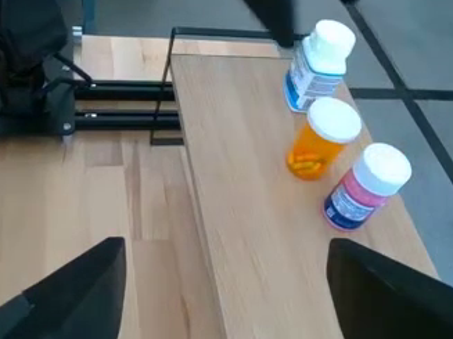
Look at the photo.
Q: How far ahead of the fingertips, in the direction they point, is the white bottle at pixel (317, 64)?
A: roughly 0.341 meters
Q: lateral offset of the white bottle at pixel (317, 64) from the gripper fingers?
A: right 0.119 meters
